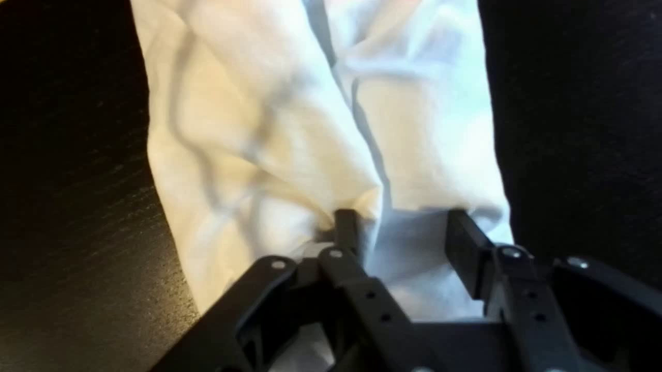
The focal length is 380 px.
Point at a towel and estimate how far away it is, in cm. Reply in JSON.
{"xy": [320, 110], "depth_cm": 15.0}
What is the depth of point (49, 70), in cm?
21.2
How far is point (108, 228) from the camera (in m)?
0.207
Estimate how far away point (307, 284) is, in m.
0.118
